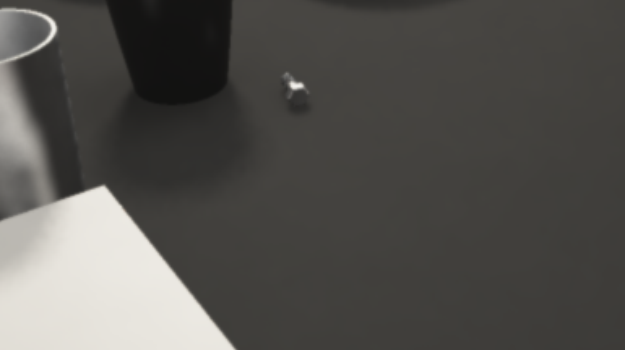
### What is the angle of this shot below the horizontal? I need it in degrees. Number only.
34

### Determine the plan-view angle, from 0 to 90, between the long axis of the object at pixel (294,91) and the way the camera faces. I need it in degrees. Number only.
17

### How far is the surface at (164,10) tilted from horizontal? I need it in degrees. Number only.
84

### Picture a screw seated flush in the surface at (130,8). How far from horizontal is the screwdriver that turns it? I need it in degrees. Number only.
6

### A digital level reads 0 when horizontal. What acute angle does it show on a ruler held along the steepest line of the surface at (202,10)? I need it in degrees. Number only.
83

